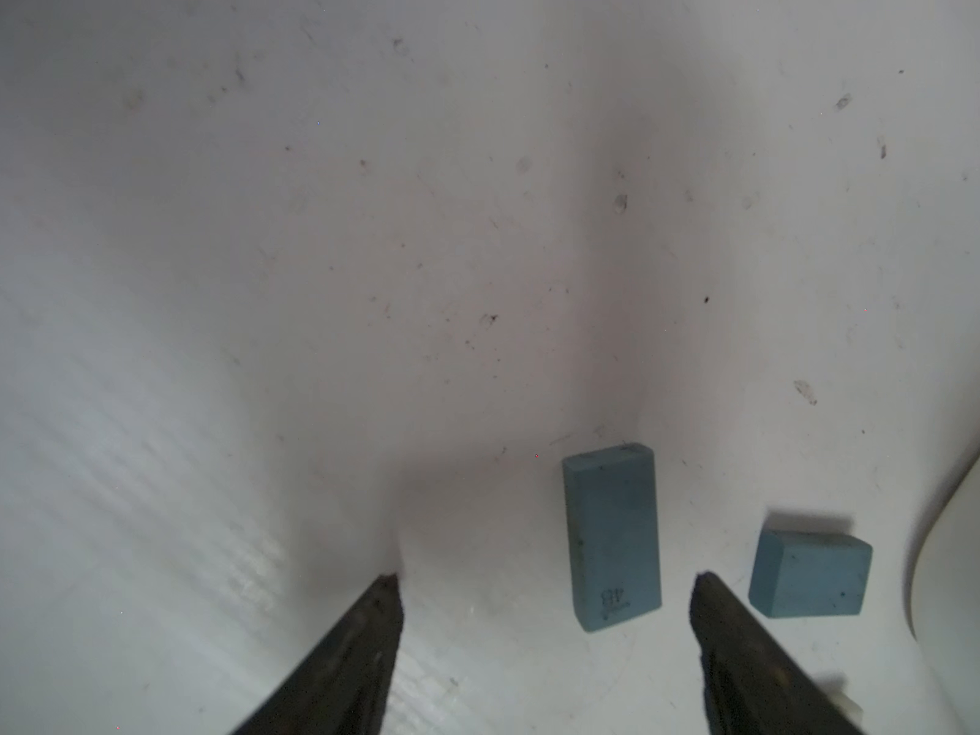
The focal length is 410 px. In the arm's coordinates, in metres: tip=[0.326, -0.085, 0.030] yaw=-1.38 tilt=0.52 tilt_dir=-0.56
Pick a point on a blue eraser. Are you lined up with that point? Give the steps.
Blue eraser: pixel (612, 533)
Where the gripper would land: (515, 549)
Offset right in the image ≈ 0.024 m
Offset up in the image ≈ 0.004 m
Image right, in the arm's axes = (cos(yaw), sin(yaw)) = (cos(-1.38), sin(-1.38)) = (0.190, -0.982)
Image up, in the arm's axes = (-sin(yaw), cos(yaw)) = (0.982, 0.190)
Move = offset right · image right + offset up · image up = 0.024 · (0.190, -0.982) + 0.004 · (0.982, 0.190) = (0.008, -0.023) m
New position = tip + move = (0.326, -0.085) + (0.008, -0.023) = (0.334, -0.108) m
Distance to move = √(0.008² + (-0.023)²) = 0.024 m
Lined up (within 0.02 m)? 0.024 ≥ 0.02, so no
